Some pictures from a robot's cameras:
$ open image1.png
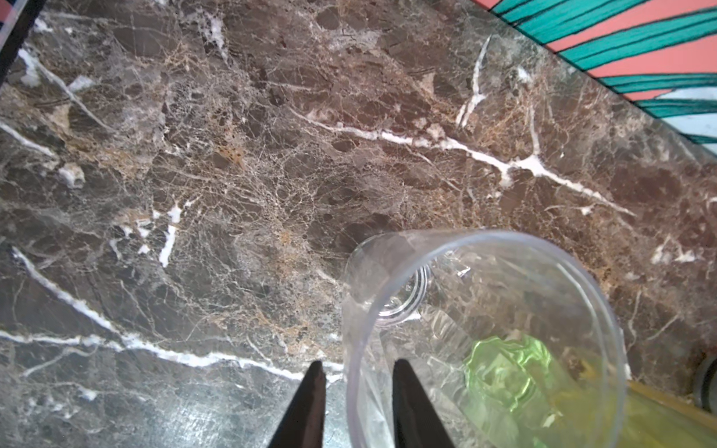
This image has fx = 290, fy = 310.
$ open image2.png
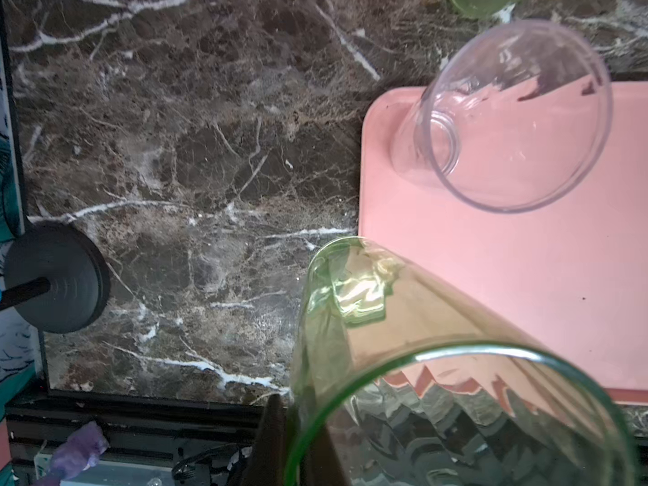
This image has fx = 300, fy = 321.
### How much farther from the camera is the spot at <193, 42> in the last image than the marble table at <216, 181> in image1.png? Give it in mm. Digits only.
70

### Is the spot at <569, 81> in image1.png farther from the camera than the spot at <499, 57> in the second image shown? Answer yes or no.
yes

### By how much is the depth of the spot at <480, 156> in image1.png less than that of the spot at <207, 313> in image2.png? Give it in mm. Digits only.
92

